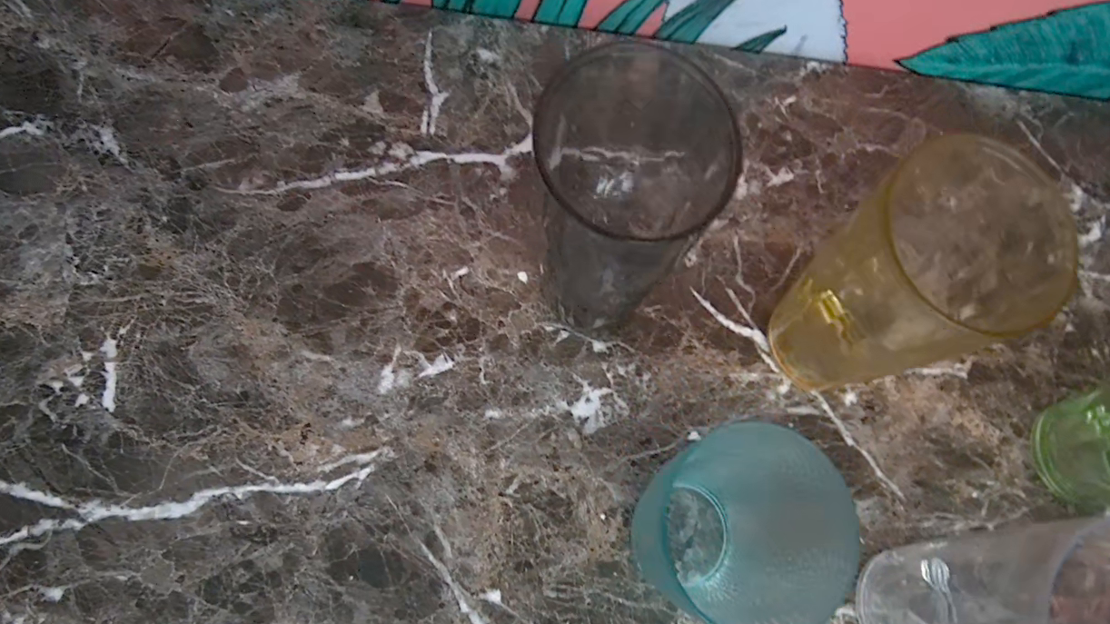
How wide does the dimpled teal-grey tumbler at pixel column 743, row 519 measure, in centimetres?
8.3 centimetres.
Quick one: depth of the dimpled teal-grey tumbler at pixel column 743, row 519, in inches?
9.4 inches.
